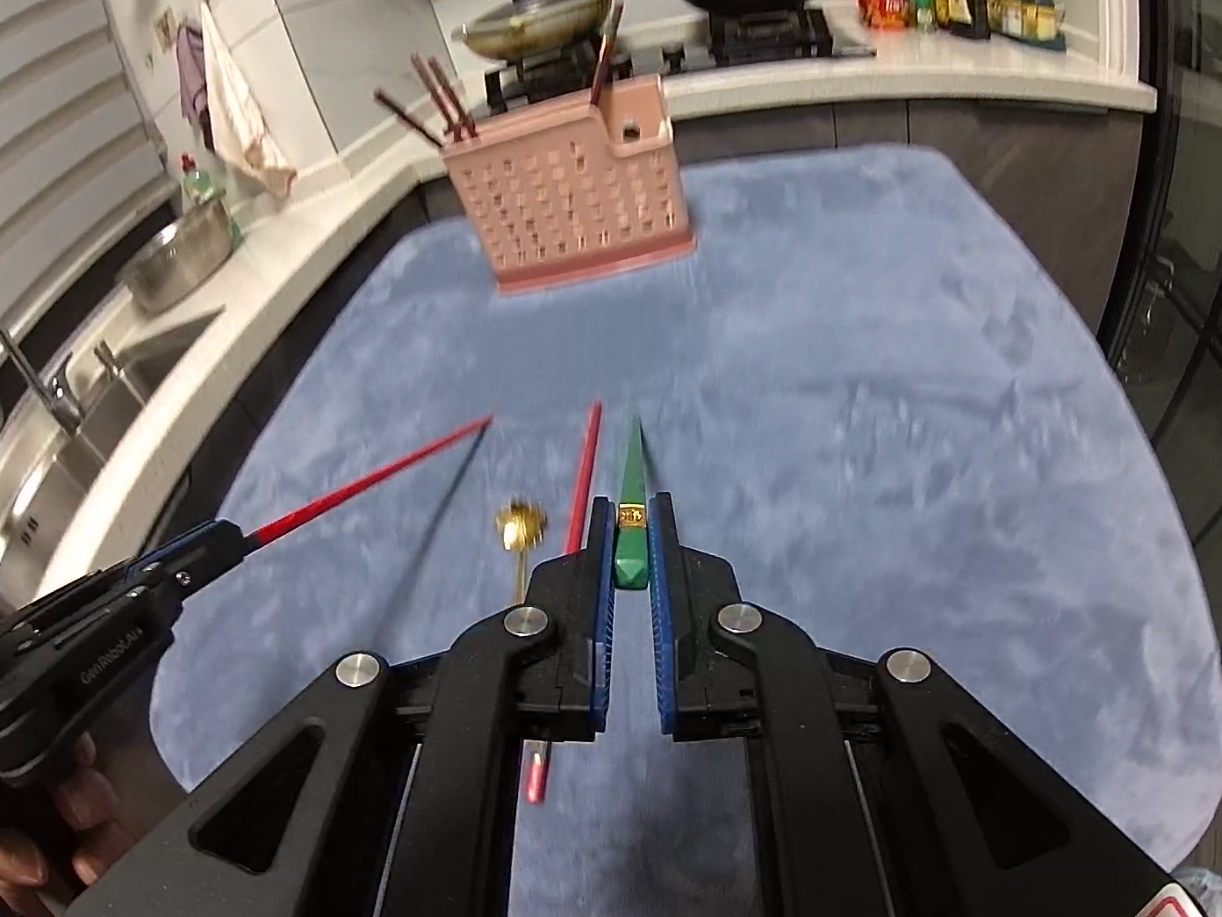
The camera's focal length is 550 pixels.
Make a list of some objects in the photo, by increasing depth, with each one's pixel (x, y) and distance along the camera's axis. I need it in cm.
- gold spoon: [521, 524]; 28.4 cm
- pink utensil basket: [569, 188]; 41.7 cm
- white towel: [242, 138]; 70.2 cm
- black gas stove: [803, 33]; 81.9 cm

